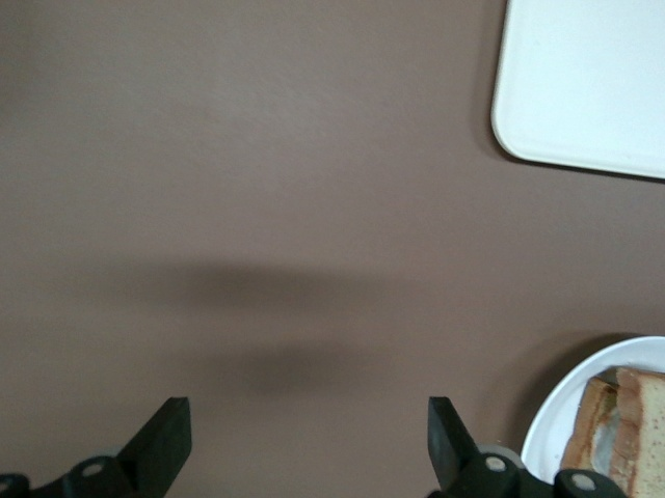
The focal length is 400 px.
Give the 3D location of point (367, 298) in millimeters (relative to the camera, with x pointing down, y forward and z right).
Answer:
(35, 316, 25)

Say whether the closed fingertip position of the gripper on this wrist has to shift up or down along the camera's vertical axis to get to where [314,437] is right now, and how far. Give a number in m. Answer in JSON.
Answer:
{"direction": "down", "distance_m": 0.087}

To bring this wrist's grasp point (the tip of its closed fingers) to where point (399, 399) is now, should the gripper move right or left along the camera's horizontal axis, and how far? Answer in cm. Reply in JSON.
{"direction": "right", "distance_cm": 6.3}

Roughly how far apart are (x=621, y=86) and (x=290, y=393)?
0.367 meters

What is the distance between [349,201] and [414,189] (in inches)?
2.03

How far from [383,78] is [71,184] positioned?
0.229 m

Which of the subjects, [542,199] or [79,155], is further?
[542,199]

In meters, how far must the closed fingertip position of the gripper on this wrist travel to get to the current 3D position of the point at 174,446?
0.053

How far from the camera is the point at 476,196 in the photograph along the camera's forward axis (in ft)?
1.052

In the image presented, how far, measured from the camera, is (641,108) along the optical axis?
1.095ft

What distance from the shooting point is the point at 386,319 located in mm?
322

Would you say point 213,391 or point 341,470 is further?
point 341,470

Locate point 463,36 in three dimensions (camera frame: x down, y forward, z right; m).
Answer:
(-0.163, 0.300, 0.096)

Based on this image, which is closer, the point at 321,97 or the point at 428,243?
the point at 321,97

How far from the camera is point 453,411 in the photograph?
13.6 centimetres

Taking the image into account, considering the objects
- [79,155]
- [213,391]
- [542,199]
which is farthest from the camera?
[542,199]

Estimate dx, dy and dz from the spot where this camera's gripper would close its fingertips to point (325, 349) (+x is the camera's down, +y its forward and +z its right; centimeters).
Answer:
(1.3, 15.2, 0.2)

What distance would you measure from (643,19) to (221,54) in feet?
1.091

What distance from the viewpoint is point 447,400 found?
0.144 m

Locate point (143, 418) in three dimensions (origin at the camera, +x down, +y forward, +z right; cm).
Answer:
(12.3, 29.8, -14.3)

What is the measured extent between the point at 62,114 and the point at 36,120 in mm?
16

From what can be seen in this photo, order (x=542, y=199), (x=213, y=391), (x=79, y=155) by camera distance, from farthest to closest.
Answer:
(x=542, y=199) → (x=213, y=391) → (x=79, y=155)

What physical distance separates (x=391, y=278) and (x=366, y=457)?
154mm

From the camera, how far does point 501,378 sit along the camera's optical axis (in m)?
0.350

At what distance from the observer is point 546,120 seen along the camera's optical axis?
0.320 metres

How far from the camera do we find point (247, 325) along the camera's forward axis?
30.2 centimetres

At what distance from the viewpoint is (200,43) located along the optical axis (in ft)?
0.879
